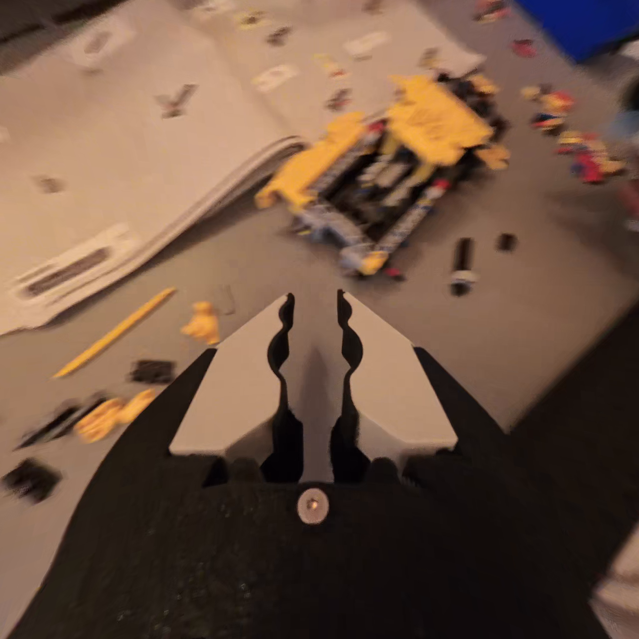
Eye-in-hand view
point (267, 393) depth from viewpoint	7.7 cm
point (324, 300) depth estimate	21.4 cm
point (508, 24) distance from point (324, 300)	44.4 cm
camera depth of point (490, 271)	24.5 cm
